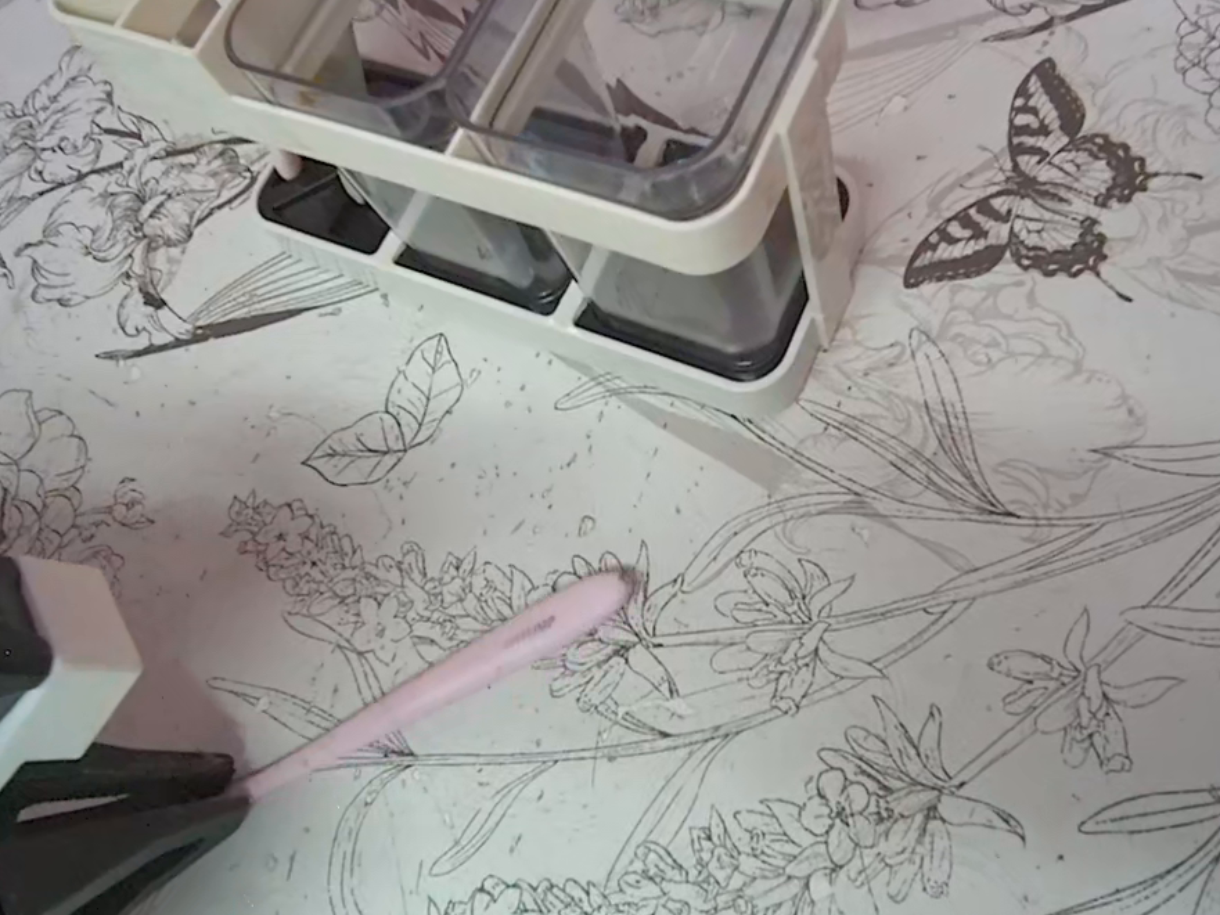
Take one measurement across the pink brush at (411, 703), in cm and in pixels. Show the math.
Real size ≈ 13.9 cm
Edge pixels: (248, 795), (632, 580)
Apparent size = √((632 − 248)² + (795 − 580)²) = 440 px
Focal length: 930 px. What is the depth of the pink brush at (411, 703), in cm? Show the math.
Depth = focal length × real size ÷ apparent size = 930 × 13.9 ÷ 440 = 29.4 cm
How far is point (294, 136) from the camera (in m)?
0.26
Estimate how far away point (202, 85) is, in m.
0.26
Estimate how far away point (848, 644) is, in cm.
26.8
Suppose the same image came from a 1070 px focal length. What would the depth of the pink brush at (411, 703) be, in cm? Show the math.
Depth = focal length × real size ÷ apparent size = 1070 × 13.9 ÷ 440 = 33.8 cm
